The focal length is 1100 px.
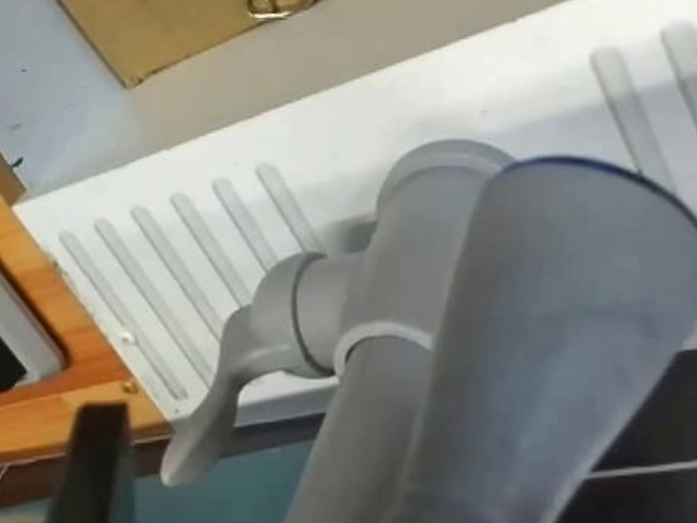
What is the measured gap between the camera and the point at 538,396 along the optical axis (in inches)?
6.87

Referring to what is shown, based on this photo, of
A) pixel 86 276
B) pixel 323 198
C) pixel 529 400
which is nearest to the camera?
pixel 529 400

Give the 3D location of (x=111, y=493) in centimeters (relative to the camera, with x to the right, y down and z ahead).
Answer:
(-2.8, 2.7, 12.5)

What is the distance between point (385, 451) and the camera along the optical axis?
0.864ft

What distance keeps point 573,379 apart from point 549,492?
19mm

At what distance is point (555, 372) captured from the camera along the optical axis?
177 mm

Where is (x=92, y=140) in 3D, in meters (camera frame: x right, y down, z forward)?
(-0.104, -0.049, 0.439)

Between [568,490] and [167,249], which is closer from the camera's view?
[568,490]

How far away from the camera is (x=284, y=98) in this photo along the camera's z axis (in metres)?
0.361

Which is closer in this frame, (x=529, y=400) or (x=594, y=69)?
(x=529, y=400)

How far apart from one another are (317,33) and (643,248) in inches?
9.45

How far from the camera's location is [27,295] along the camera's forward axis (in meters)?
0.427

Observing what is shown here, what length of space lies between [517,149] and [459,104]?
22 millimetres

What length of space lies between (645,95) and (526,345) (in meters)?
0.157

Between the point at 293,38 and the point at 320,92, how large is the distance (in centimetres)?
7.8

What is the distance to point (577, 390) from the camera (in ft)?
0.581

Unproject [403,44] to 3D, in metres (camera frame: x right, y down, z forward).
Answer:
(0.017, -0.067, 0.348)

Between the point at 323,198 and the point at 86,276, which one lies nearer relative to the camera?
the point at 323,198

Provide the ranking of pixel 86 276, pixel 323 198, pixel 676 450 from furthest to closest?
pixel 86 276 → pixel 323 198 → pixel 676 450

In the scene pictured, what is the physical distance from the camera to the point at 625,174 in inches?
7.69

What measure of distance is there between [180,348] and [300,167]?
0.325ft

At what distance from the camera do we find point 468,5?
34.8 cm

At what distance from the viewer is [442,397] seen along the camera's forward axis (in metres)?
0.178
